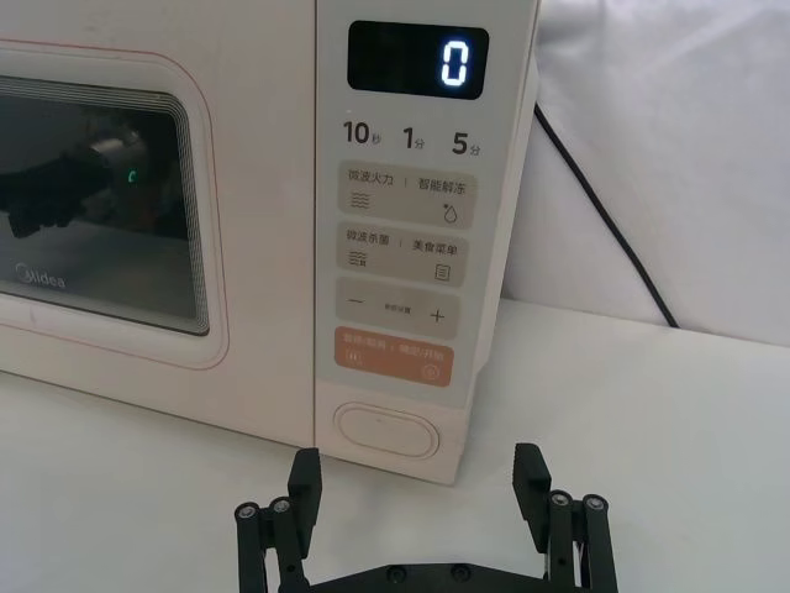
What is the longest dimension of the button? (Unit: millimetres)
Approx. 55 mm.
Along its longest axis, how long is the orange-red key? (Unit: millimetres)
Approx. 58 mm.
